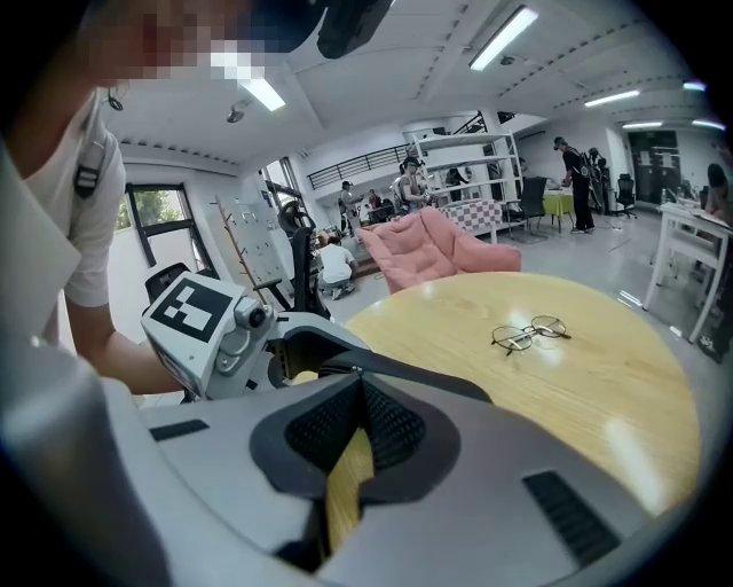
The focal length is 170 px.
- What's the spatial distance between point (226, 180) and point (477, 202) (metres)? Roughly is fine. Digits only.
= 4.1
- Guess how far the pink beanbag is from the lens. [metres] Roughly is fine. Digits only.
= 1.1
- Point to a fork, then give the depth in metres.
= Can't see any fork.
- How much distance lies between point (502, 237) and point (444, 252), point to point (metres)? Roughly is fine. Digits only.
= 2.5
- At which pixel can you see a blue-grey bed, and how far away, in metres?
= Not found.
